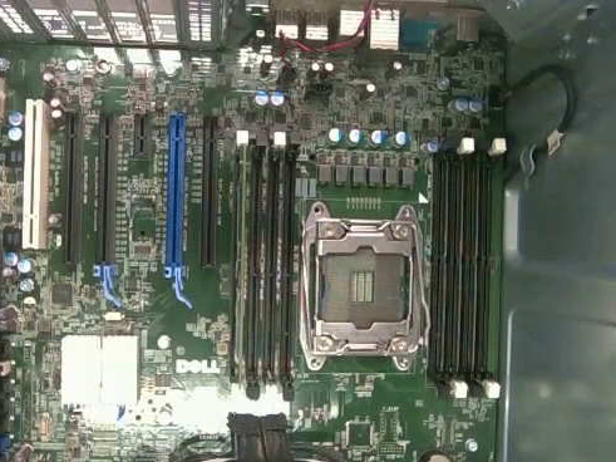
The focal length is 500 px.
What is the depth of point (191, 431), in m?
0.302
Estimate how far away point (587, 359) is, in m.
0.245
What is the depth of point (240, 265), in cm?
30.2
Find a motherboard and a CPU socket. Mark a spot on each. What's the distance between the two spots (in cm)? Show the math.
Motherboard: at (212, 219), depth ~ 30.1 cm
CPU socket: at (363, 294), depth ~ 30.6 cm
Offset in the image plane ~ 10.4 cm
Depth offset = 30.6 - 30.1 = 0.5 cm
Straight-line distance = sqrt(offset in the image plane**2 + depth offset**2) = sqrt(10.4**2 + 0.5**2) = 10.4 cm
